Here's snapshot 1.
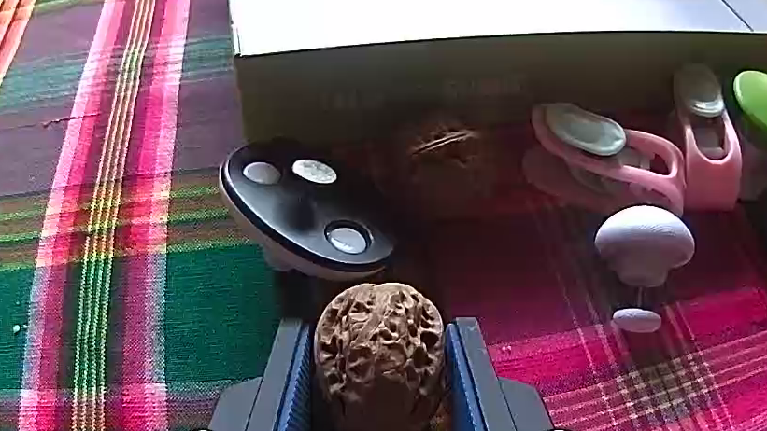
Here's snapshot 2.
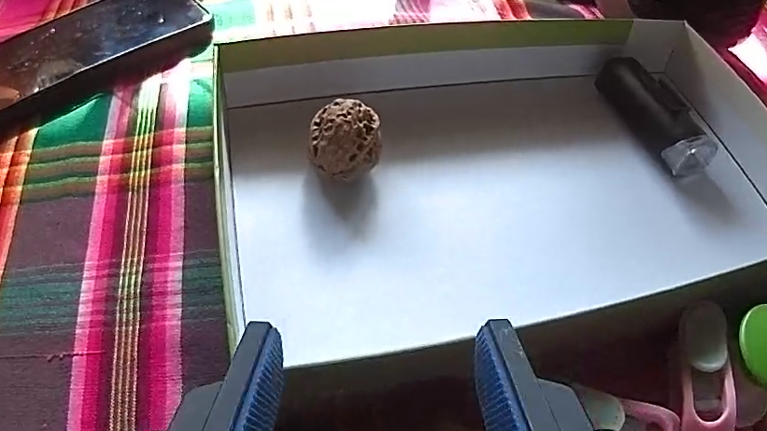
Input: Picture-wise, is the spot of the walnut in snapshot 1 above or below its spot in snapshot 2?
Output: below
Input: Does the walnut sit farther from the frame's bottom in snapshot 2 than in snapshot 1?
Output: yes
